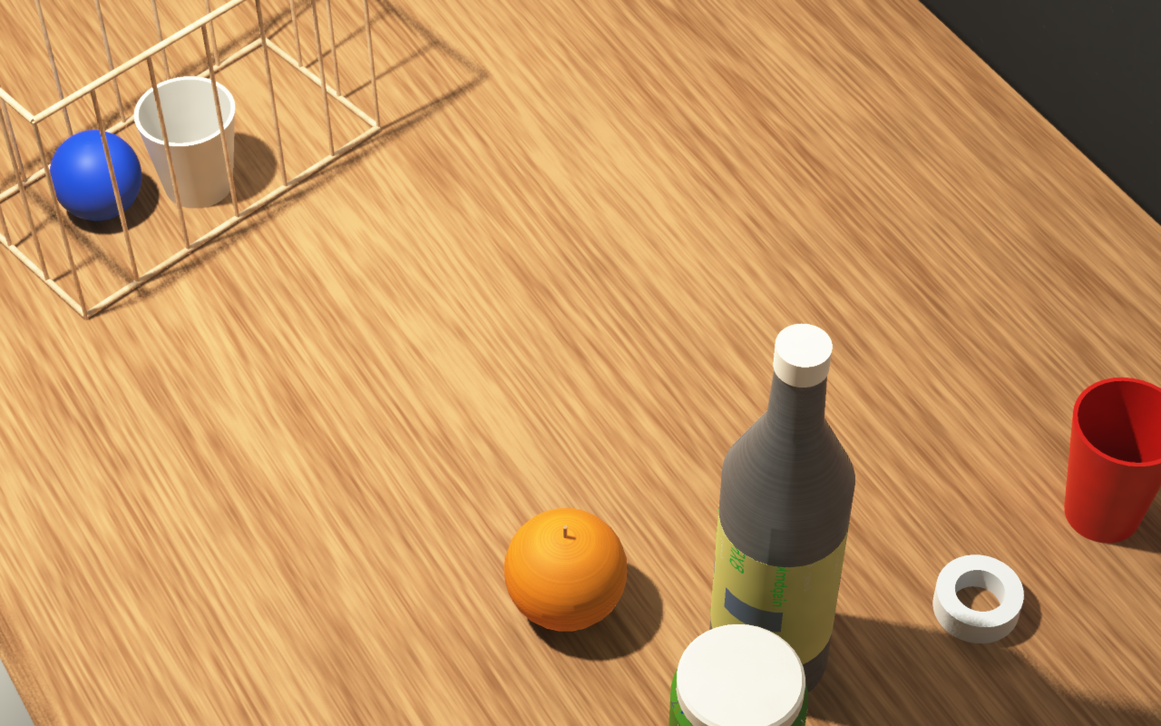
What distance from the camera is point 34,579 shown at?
1.422 meters

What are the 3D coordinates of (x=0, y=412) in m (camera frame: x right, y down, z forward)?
(-0.401, 0.034, 1.511)

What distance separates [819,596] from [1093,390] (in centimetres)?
25.2

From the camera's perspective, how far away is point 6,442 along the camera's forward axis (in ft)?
4.903

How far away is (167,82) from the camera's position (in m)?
1.613

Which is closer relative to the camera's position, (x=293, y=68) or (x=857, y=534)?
(x=857, y=534)

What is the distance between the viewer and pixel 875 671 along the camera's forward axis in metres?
1.376

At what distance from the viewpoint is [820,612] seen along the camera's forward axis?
129.6cm

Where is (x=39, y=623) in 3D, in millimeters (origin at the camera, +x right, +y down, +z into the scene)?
(-347, 167, 1400)

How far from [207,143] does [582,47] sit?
1.097 feet

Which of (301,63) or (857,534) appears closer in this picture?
(857,534)

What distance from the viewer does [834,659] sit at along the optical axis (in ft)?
4.533

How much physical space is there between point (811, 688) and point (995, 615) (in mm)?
127

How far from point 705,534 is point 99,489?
40.8cm

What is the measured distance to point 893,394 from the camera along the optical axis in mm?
1519

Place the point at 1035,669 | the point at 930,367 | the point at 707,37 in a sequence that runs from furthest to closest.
1. the point at 707,37
2. the point at 930,367
3. the point at 1035,669

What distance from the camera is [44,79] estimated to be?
5.664ft
